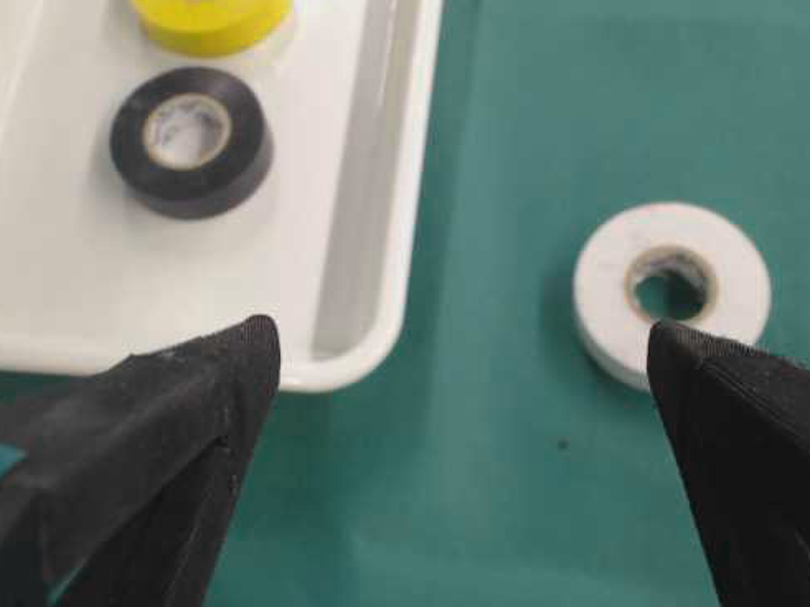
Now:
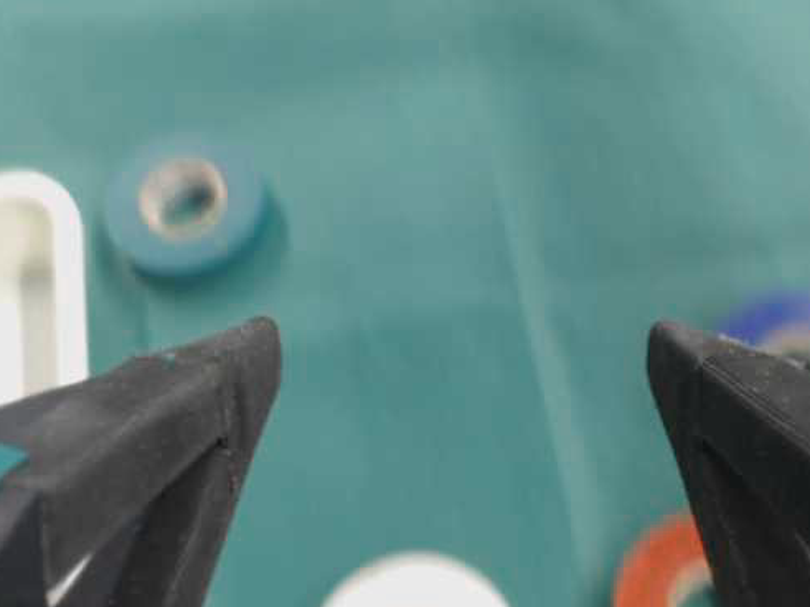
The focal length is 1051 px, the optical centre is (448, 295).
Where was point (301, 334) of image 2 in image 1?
[615, 11]
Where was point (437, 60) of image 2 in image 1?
out of view
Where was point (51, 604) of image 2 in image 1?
on the gripper
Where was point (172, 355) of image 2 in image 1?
on the gripper
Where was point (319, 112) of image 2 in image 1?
out of view
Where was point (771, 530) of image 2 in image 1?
on the gripper
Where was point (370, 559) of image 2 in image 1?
[638, 206]
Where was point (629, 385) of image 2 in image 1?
out of view
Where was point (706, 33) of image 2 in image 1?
out of view
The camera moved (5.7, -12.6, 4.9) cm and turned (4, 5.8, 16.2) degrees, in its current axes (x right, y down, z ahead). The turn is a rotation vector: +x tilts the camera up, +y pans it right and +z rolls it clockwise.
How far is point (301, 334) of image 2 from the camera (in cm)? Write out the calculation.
Match in image 1: (615, 11)
Lens distortion: small
Corrected for the turn = (615, 11) rotated by (-4, -5.8, -16.2) degrees = (433, 70)
Disparity in y = 70 - 334 = -264 px
Pixels from centre = 70 - 295 = -225 px
Depth = (focal length * move down - pixels from centre * move ahead) / disparity = (1051 * (-12.6) - (-225) * 4.9) / (-264) = (-13242.6 - (-1102.5)) / (-264) = -12140.1 / (-264) = 46.0 cm
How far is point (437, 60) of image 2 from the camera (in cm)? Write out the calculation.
Match in image 1: out of view, so can't triangulate
Depth ~ 51.8 cm
